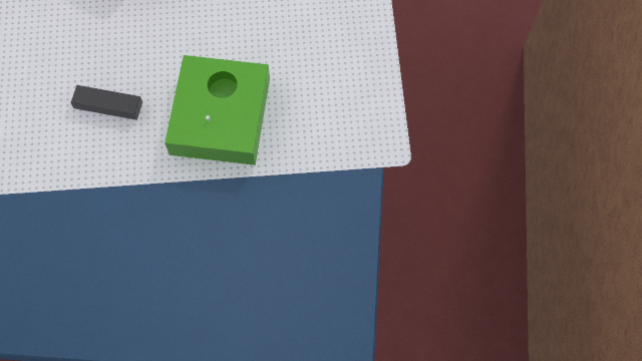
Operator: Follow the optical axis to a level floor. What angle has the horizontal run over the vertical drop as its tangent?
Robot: 22 deg
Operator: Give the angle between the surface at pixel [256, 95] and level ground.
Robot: 1 deg
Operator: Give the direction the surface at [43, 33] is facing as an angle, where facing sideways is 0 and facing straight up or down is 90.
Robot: 90 deg
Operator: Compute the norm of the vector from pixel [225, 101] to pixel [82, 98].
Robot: 17.7 centimeters
